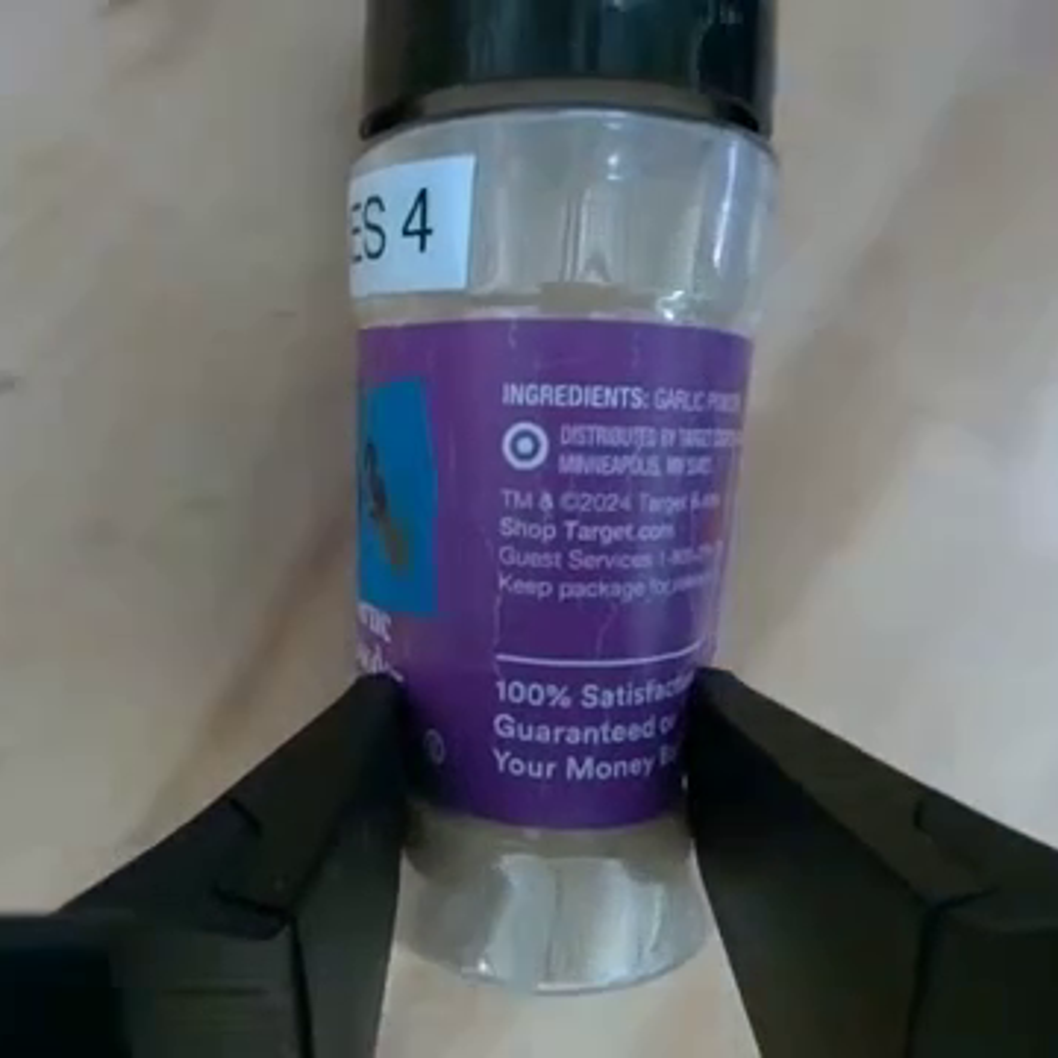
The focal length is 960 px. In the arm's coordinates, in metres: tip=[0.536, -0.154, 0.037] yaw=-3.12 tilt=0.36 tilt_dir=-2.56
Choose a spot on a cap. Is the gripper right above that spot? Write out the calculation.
Cap: pixel (571, 54)
Going straight down, the gripper lands at: (533, 704)
Gap right in the picture ~ -0.005 m, ignoring height (the point only appears right of the landing spot because of the viewpoint)
Gap up in the picture ~ 0.065 m
Picture right, in the arm's axes = (cos(yaw), sin(yaw)) = (cos(-3.12), sin(-3.12)) = (-1.000, -0.022)
Picture up, in the arm's axes = (-sin(yaw), cos(yaw)) = (0.022, -1.000)
Move = gap right * picture right + gap up * picture up = -0.005 * (-1.000, -0.022) + 0.065 * (0.022, -1.000) = (0.006, -0.065) m
Goal = tip + move = (0.536, -0.154) + (0.006, -0.065) = (0.542, -0.219) m
Length of the move = sqrt(0.006**2 + (-0.065)**2) = 0.065 m
Lined up (within 0.02 m)? 0.065 >= 0.02, so no
